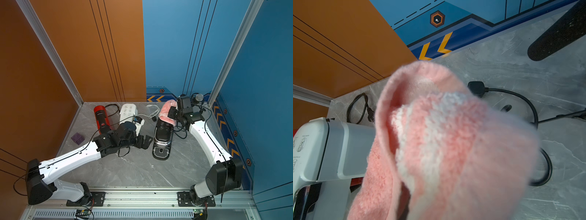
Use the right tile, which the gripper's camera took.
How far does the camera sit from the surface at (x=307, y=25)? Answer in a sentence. Measured from the camera, the surface at (x=307, y=25) is 35.1 cm away.
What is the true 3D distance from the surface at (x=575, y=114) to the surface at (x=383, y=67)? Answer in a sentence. Measured in 3D, the distance from the surface at (x=575, y=114) to the surface at (x=383, y=67) is 61.2 cm.
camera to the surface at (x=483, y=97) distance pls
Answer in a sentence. From the viewpoint of this photo, the surface at (x=483, y=97) is 35.6 cm away.
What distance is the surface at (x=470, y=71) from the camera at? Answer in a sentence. From the viewpoint of this photo, the surface at (x=470, y=71) is 39.8 cm away.
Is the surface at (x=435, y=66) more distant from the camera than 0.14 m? No.
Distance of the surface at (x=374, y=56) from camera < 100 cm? Yes.
